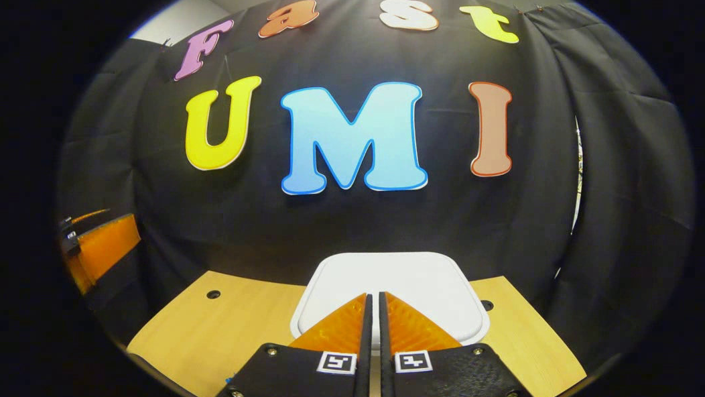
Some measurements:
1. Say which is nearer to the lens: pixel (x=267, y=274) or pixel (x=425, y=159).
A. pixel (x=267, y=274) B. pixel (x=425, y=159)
B. pixel (x=425, y=159)
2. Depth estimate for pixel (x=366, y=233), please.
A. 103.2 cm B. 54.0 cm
B. 54.0 cm
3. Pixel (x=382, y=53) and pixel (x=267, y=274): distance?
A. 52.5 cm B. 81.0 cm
B. 81.0 cm
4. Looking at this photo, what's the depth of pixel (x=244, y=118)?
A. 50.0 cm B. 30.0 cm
A. 50.0 cm
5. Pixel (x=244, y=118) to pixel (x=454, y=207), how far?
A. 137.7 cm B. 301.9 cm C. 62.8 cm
C. 62.8 cm
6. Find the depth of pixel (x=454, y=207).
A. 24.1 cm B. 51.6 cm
B. 51.6 cm
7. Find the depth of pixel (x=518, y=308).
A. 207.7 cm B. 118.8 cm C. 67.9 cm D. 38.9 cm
D. 38.9 cm
